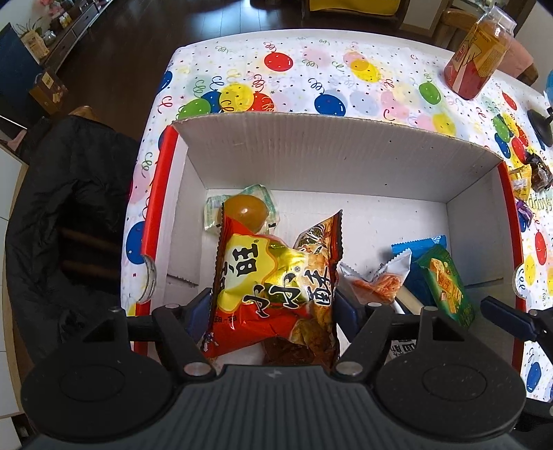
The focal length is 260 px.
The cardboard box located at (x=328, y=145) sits 7.4 in from the camera.
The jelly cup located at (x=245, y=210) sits 8.8 in from the camera.
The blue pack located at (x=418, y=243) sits 8.8 in from the camera.
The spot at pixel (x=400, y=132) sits 6.4 in from the camera.
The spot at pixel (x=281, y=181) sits 9.5 in from the camera.
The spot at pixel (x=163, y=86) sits 12.1 in from the camera.
